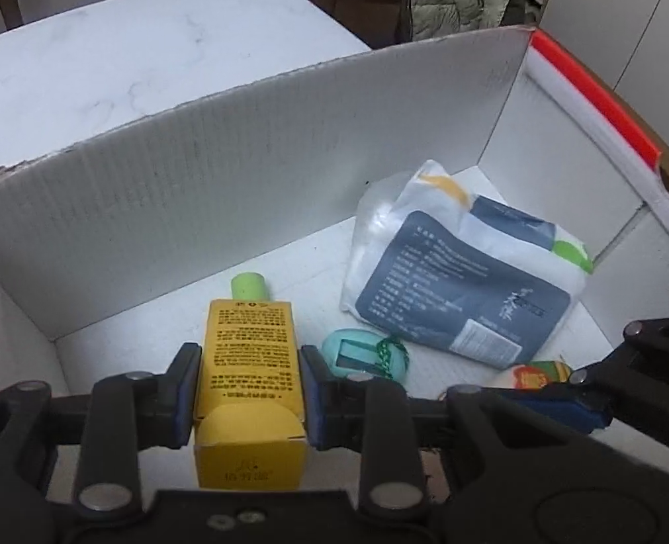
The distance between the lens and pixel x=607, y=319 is 0.253m.
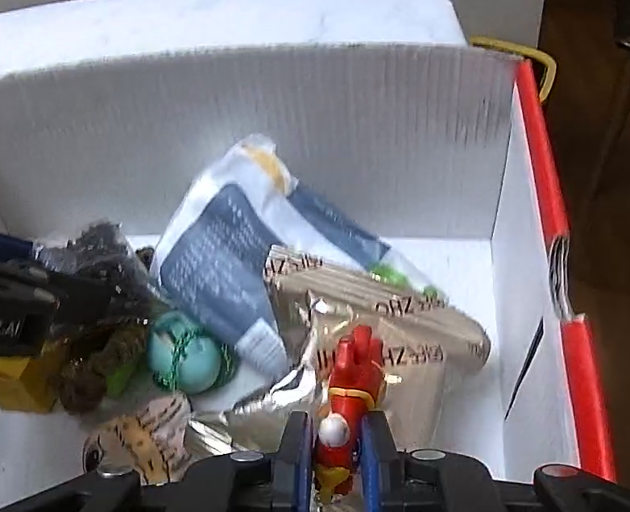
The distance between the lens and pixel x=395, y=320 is 0.202m.
